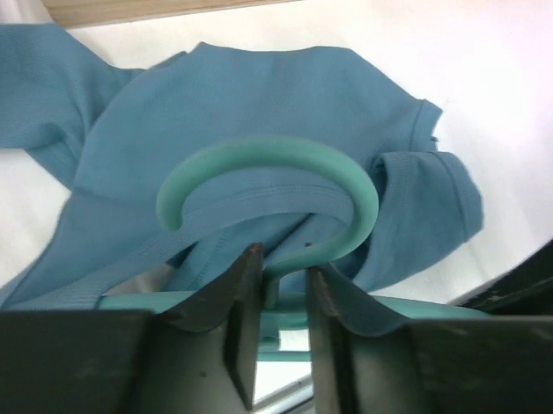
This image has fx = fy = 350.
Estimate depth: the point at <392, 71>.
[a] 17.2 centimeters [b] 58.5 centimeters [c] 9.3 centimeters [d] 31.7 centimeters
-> [d]
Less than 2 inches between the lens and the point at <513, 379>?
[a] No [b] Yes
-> [b]
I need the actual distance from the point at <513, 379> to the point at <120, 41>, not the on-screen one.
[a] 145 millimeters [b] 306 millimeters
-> [b]
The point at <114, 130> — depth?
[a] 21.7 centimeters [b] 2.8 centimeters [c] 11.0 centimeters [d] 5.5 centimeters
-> [a]
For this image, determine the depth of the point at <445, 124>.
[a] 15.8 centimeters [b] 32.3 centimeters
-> [b]
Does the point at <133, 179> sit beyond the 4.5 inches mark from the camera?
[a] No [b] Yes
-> [b]
